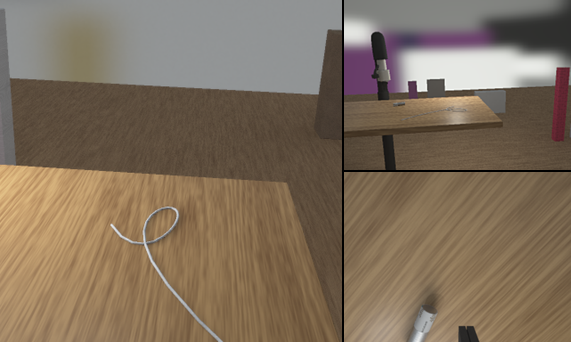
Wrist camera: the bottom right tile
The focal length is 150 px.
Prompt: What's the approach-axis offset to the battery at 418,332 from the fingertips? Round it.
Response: about 3 inches

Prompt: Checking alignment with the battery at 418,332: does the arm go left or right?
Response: left

